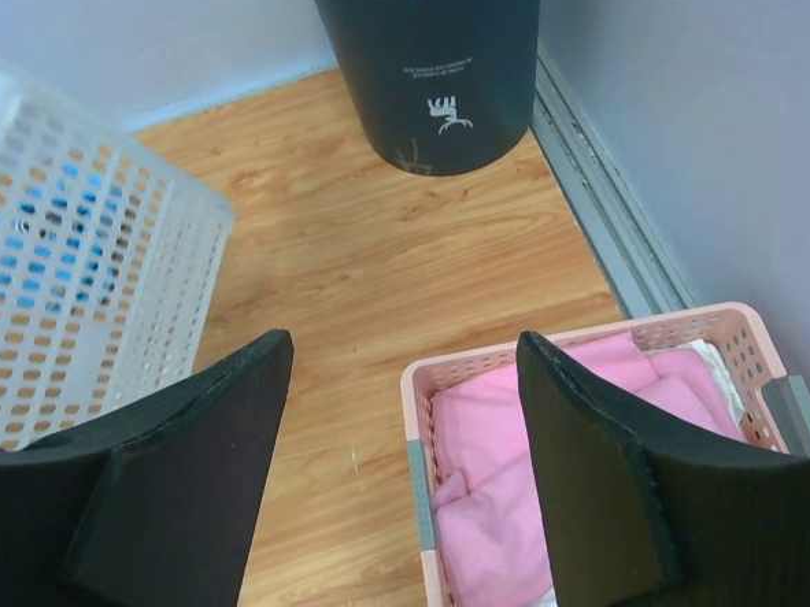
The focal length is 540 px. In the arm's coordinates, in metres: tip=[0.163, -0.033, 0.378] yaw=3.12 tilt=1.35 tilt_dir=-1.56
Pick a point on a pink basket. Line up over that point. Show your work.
Pink basket: at (491, 511)
Going straight down, the gripper lands at: (473, 481)
Offset right in the picture ≈ 0.014 m
Offset up in the picture ≈ -0.024 m
Picture right, in the arm's axes = (cos(yaw), sin(yaw)) = (cos(3.12), sin(3.12)) = (-1.000, 0.022)
Picture up, in the arm's axes = (-sin(yaw), cos(yaw)) = (-0.022, -1.000)
Move = offset right * picture right + offset up * picture up = 0.014 * (-1.000, 0.022) + (-0.024) * (-0.022, -1.000) = (-0.013, 0.024) m
New position = tip + move = (0.163, -0.033) + (-0.013, 0.024) = (0.150, -0.009) m
Distance to move = sqrt((-0.013)^2 + 0.024^2) = 0.027 m
Lined up to begin with (within 0.02 m)? 0.027 >= 0.02, so no
